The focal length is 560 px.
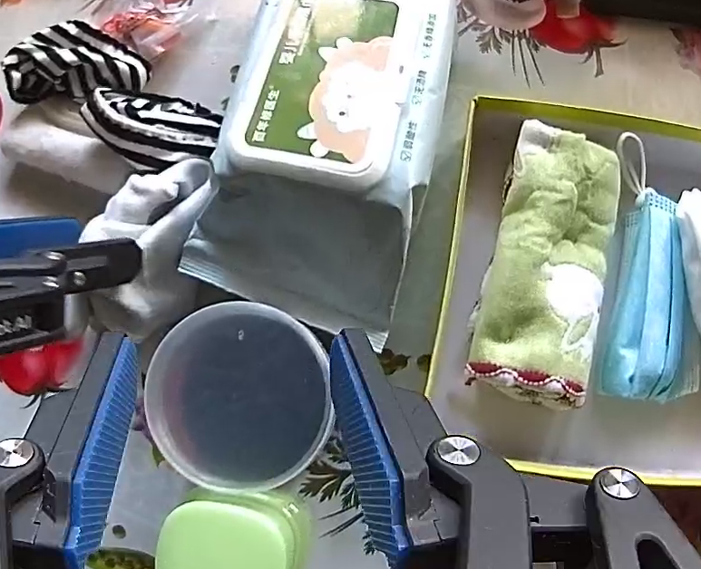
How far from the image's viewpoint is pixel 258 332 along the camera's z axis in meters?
0.196

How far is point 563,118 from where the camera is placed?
232 millimetres

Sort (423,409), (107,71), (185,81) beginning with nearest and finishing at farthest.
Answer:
(423,409) < (107,71) < (185,81)

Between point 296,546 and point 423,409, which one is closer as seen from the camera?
point 423,409

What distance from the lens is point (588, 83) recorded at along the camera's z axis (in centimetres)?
26.8

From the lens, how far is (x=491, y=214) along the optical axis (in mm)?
252

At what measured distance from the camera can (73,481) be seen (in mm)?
74

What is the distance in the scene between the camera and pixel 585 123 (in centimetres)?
23.1

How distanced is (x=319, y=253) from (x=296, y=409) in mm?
64

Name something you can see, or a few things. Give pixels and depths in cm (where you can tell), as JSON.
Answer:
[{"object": "blue mask", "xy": [647, 302], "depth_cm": 20.4}, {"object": "clear round container", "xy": [238, 401]}, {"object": "green case", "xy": [230, 555], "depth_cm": 17.9}, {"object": "yellow-green tray", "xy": [674, 456], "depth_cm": 22.2}, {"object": "green towel", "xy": [547, 256], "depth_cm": 21.1}]

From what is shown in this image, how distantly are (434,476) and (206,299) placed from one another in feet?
0.641

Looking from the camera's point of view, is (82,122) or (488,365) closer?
(488,365)

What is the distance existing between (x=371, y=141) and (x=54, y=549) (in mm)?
170

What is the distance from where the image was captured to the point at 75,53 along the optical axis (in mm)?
253

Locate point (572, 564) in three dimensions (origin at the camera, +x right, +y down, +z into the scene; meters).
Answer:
(0.038, 0.045, 0.077)

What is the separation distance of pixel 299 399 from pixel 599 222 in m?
0.143

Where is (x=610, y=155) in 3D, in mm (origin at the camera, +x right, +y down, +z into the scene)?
(118, -51, 225)

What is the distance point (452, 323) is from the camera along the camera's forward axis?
0.793 feet
